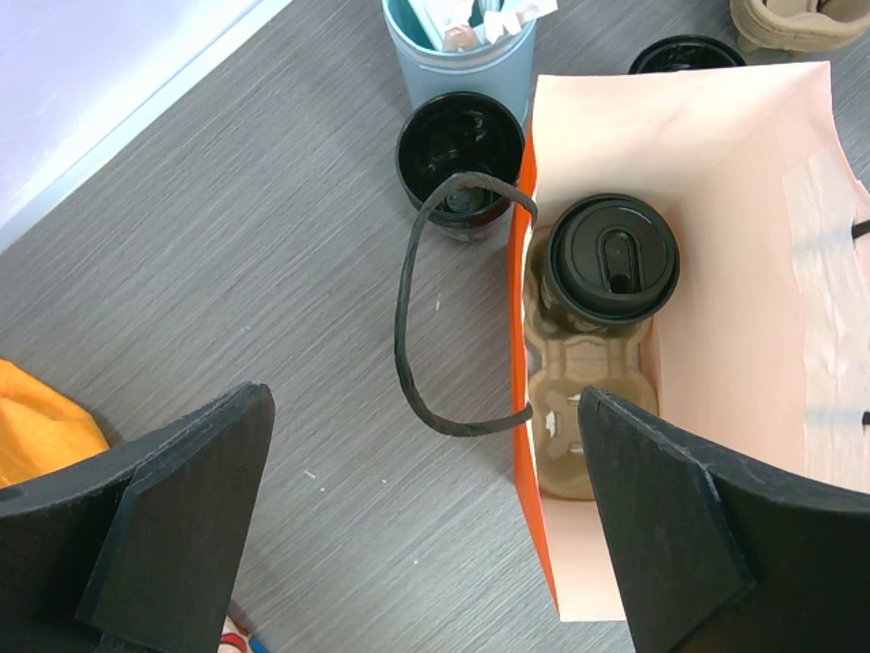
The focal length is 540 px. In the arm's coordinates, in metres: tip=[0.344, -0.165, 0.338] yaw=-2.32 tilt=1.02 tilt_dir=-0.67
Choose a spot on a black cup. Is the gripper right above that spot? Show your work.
Black cup: at (677, 53)
Spot straight below the gripper: (473, 401)
Gap right in the picture ≈ 0.164 m
Gap up in the picture ≈ 0.266 m
Picture right, in the arm's axes = (cos(yaw), sin(yaw)) = (cos(-2.32), sin(-2.32)) = (-0.681, -0.732)
Picture up, in the arm's axes = (-sin(yaw), cos(yaw)) = (0.732, -0.681)
Move = gap right × picture right + gap up × picture up = 0.164 × (-0.681, -0.732) + 0.266 × (0.732, -0.681) = (0.083, -0.301) m
Goal = tip + move = (0.344, -0.165) + (0.083, -0.301) = (0.427, -0.466) m
Distance to move = √(0.083² + (-0.301)²) = 0.312 m
Lined up (within 0.02 m)? 0.312 ≥ 0.02, so no
